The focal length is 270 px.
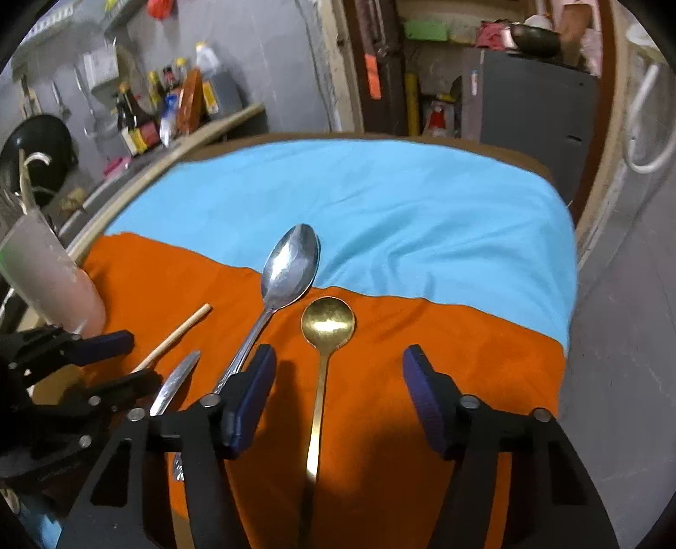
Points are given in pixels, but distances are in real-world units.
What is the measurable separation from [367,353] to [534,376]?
0.297 ft

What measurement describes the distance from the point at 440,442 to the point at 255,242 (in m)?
0.170

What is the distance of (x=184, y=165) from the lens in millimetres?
318

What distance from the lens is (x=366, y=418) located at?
0.341ft

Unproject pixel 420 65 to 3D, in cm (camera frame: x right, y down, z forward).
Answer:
(51.7, -132.0, 122.2)

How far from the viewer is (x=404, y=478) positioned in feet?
0.274

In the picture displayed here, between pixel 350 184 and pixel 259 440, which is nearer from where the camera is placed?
pixel 259 440

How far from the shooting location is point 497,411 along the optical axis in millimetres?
66

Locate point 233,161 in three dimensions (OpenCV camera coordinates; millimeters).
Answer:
(-115, -125, 256)

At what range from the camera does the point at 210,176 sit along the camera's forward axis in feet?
0.823

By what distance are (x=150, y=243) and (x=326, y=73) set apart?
1.827ft

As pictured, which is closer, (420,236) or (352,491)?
(352,491)

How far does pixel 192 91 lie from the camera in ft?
1.614

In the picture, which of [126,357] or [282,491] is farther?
[126,357]

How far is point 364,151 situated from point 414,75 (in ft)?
4.856

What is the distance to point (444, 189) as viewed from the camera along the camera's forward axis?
0.576ft

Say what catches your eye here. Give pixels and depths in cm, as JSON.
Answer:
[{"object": "slim brass spoon", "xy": [321, 380], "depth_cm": 11.9}]

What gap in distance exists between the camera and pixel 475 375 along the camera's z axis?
4.18 inches
